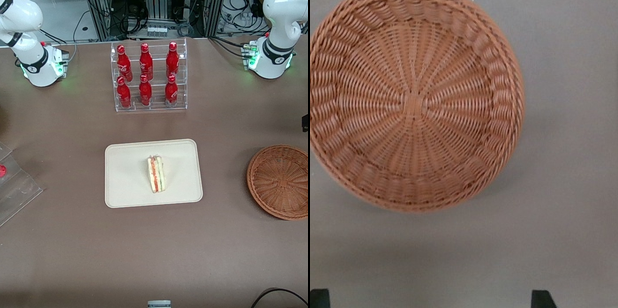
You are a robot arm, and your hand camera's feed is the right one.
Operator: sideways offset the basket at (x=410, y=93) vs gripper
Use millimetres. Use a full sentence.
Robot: The lateral offset of the basket at (x=410, y=93) from the gripper fingertips is 52 millimeters left.
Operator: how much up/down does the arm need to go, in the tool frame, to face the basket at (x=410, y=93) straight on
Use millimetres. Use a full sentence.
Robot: According to the wrist camera, the basket at (x=410, y=93) sits relative to the claw's center line at 126 millimeters up.
